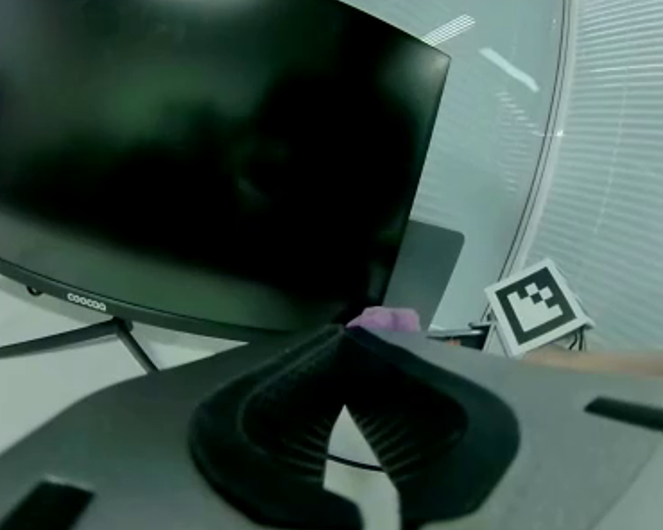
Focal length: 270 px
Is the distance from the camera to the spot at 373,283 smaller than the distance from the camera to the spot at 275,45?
no

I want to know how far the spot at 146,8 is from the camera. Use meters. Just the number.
0.147

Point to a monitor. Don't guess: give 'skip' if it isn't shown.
165,138

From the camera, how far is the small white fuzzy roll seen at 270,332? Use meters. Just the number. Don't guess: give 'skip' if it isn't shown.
skip

